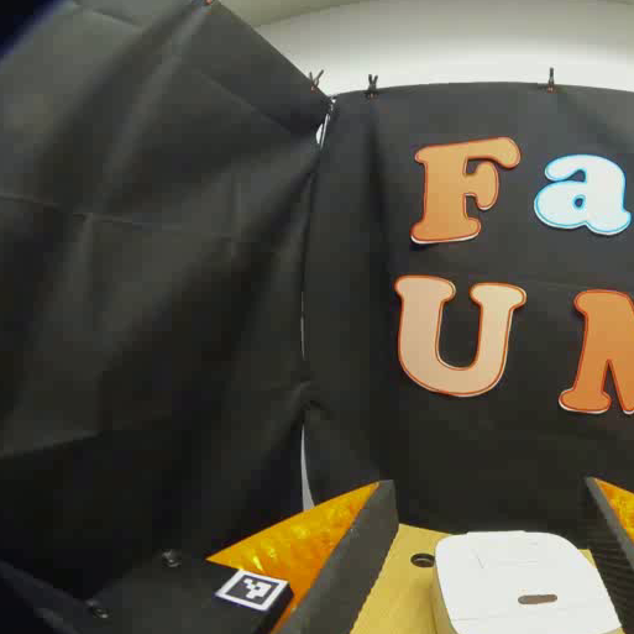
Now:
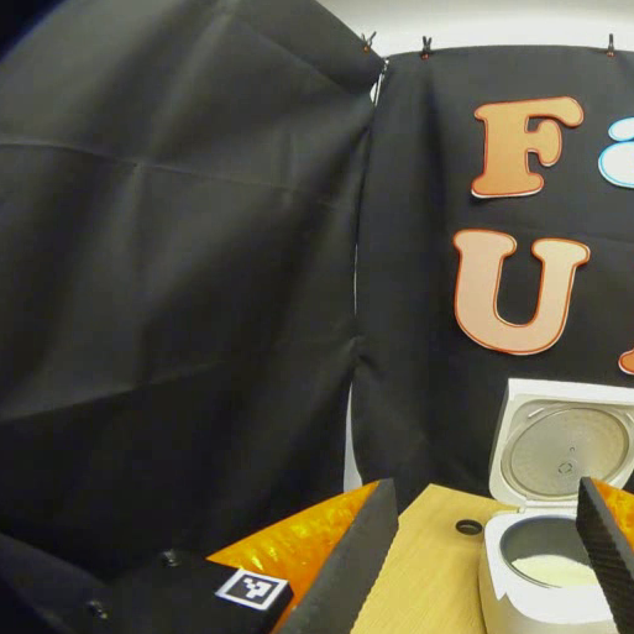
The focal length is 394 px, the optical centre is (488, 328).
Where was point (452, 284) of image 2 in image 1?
[395, 330]
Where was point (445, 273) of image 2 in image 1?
[388, 319]
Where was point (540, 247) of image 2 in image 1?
[478, 292]
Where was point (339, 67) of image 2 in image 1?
[285, 108]
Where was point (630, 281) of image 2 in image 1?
[567, 321]
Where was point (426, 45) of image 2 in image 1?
[372, 83]
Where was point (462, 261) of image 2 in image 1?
[404, 307]
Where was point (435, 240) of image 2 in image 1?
[378, 285]
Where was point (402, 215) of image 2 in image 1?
[345, 260]
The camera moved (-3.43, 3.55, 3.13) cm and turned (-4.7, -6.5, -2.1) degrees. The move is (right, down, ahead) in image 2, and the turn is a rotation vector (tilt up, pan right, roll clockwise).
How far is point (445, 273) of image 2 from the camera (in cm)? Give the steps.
Match in image 1: (388, 319)
Lens distortion: too large to triangulate
Estimated depth ~ 101.3 cm
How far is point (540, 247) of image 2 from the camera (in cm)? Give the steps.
Match in image 1: (478, 292)
Lens distortion: too large to triangulate
Estimated depth ~ 90.1 cm
